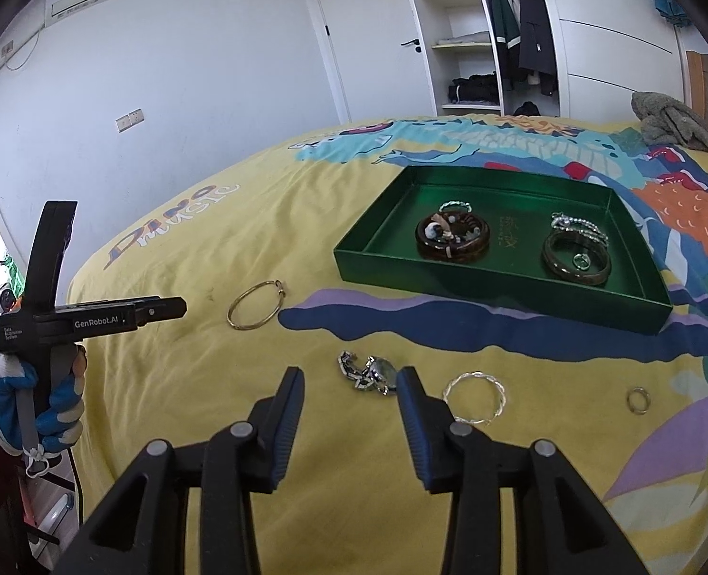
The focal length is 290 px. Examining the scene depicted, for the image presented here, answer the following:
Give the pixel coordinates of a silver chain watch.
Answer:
(368, 373)

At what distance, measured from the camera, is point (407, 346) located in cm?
20.2

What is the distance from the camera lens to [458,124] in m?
0.723

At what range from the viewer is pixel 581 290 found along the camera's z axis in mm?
160

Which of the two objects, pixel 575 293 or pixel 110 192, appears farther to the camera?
pixel 110 192

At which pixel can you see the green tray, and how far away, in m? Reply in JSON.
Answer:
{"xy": [488, 292], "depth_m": 0.205}

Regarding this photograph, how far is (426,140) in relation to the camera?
614mm

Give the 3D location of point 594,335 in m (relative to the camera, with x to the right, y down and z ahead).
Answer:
(0.180, 0.034, 0.161)

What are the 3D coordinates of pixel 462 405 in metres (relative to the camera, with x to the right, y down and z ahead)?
(0.066, 0.072, 0.159)

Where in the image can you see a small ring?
[637, 399]

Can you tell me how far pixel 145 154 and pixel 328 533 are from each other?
1.876m

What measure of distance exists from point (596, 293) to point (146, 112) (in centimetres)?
198.6

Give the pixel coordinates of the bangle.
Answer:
(255,305)

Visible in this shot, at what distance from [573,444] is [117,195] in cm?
190.5

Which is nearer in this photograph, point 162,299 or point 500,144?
point 162,299

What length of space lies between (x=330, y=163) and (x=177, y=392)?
532 mm

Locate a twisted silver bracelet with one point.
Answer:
(474, 397)

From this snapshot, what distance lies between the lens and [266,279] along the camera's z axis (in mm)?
316

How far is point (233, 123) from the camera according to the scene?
1638 mm

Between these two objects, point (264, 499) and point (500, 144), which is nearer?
point (264, 499)

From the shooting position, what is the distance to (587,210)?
0.276 metres

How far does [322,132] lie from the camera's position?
109.4 cm
